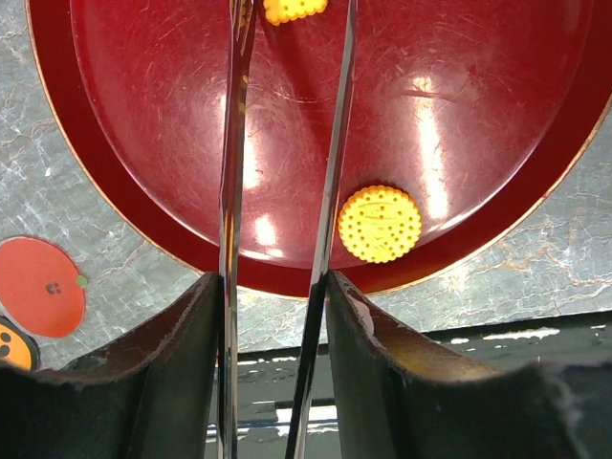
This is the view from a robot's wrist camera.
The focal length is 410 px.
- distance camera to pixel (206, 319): 10.9 centimetres
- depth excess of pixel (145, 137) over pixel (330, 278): 11.8 centimetres
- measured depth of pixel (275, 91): 23.7 centimetres
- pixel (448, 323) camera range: 28.4 centimetres
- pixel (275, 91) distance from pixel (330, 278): 14.2 centimetres
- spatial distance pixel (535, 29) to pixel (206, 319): 21.9 centimetres
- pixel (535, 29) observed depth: 21.7 centimetres
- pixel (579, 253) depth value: 26.0 centimetres
